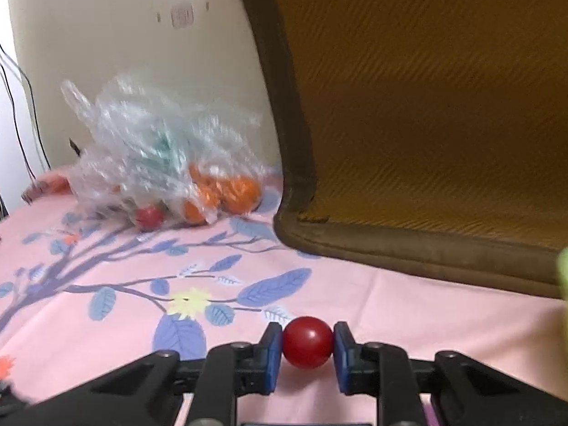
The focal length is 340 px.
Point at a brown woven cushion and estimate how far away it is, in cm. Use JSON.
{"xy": [474, 116], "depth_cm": 22.7}
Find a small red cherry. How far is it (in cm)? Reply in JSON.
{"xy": [307, 337], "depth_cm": 13.5}
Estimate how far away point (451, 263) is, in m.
0.23
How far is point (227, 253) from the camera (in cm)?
28.9
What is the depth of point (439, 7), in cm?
19.1
